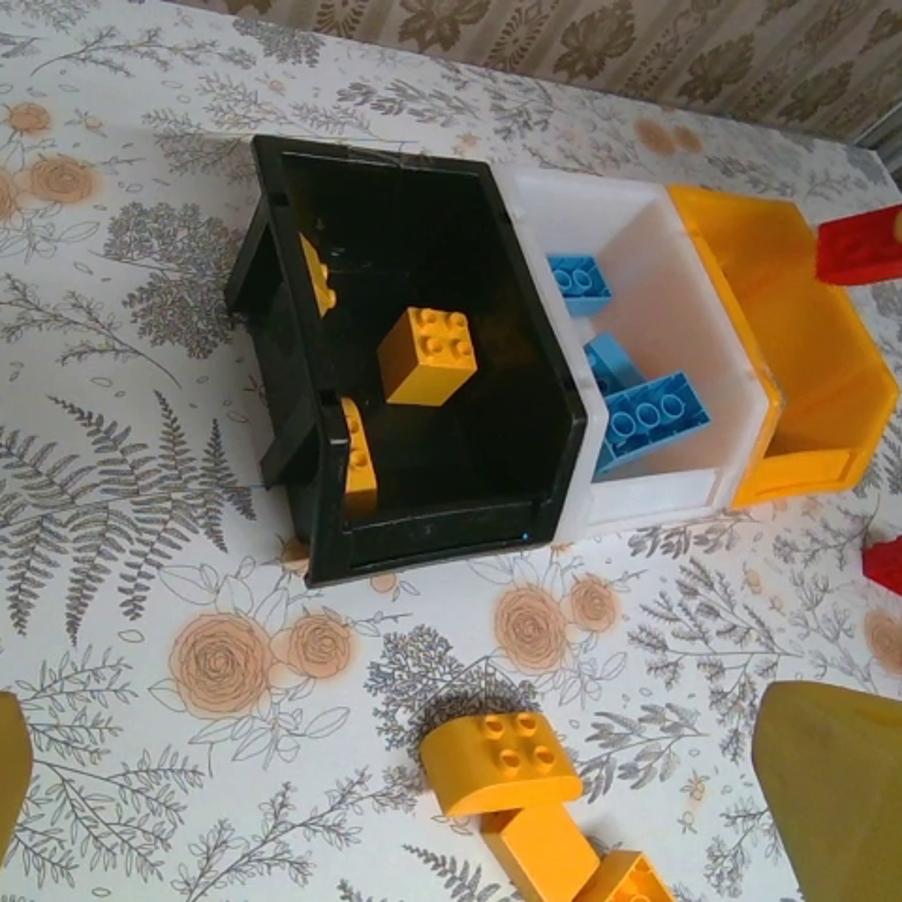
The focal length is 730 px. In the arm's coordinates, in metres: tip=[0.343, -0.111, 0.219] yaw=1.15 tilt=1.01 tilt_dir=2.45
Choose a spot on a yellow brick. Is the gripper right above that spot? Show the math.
Yellow brick: at (427, 352)
Spot straight below the gripper: (163, 807)
Gap right in the image ≈ 0.087 m
Gap up in the image ≈ 0.188 m
Image right, in the arm's axes = (cos(yaw), sin(yaw)) = (cos(1.15), sin(1.15)) = (0.408, 0.913)
Image up, in the arm's axes = (-sin(yaw), cos(yaw)) = (-0.913, 0.408)
Move = gap right × image right + gap up × image up = 0.087 × (0.408, 0.913) + 0.188 × (-0.913, 0.408) = (-0.136, 0.156) m
Goal = tip + move = (0.343, -0.111) + (-0.136, 0.156) = (0.207, 0.045) m
Length of the move = √((-0.136)² + 0.156²) = 0.207 m
Lined up (within 0.02 m)? 0.207 ≥ 0.02, so no
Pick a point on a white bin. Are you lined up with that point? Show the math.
White bin: at (668, 320)
Spot straight below the gripper: (163, 807)
Gap right in the image ≈ 0.231 m
Gap up in the image ≈ 0.243 m
Image right, in the arm's axes = (cos(yaw), sin(yaw)) = (cos(1.15), sin(1.15)) = (0.408, 0.913)
Image up, in the arm's axes = (-sin(yaw), cos(yaw)) = (-0.913, 0.408)
Move = gap right × image right + gap up × image up = 0.231 × (0.408, 0.913) + 0.243 × (-0.913, 0.408) = (-0.128, 0.310) m
Goal = tip + move = (0.343, -0.111) + (-0.128, 0.310) = (0.215, 0.199) m
Length of the move = √((-0.128)² + 0.310²) = 0.335 m
Lined up (within 0.02 m)? 0.335 ≥ 0.02, so no
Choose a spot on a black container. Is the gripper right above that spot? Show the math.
Black container: at (410, 230)
Spot straight below the gripper: (163, 807)
Gap right in the image ≈ 0.080 m
Gap up in the image ≈ 0.262 m
Image right, in the arm's axes = (cos(yaw), sin(yaw)) = (cos(1.15), sin(1.15)) = (0.408, 0.913)
Image up, in the arm's axes = (-sin(yaw), cos(yaw)) = (-0.913, 0.408)
Move = gap right × image right + gap up × image up = 0.080 × (0.408, 0.913) + 0.262 × (-0.913, 0.408) = (-0.207, 0.180) m
Goal = tip + move = (0.343, -0.111) + (-0.207, 0.180) = (0.136, 0.069) m
Length of the move = √((-0.207)² + 0.180²) = 0.274 m
Lined up (within 0.02 m)? 0.274 ≥ 0.02, so no
